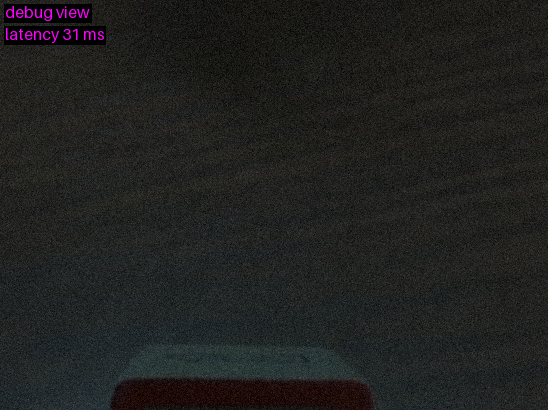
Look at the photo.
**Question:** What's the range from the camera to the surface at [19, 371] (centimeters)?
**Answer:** Roughly 20.7 centimetres

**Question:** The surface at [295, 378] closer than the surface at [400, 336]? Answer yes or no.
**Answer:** Yes

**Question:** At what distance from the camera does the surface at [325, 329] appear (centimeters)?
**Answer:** Roughly 20.7 centimetres

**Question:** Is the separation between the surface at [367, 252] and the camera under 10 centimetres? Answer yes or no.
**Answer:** No

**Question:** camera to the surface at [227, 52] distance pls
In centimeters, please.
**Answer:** Roughly 20.3 centimetres

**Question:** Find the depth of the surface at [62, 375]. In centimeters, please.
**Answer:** Roughly 20.7 centimetres

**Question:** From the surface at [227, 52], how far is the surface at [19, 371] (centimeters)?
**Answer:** Roughly 10.5 centimetres

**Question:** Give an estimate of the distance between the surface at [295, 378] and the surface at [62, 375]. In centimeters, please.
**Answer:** Roughly 14.0 centimetres

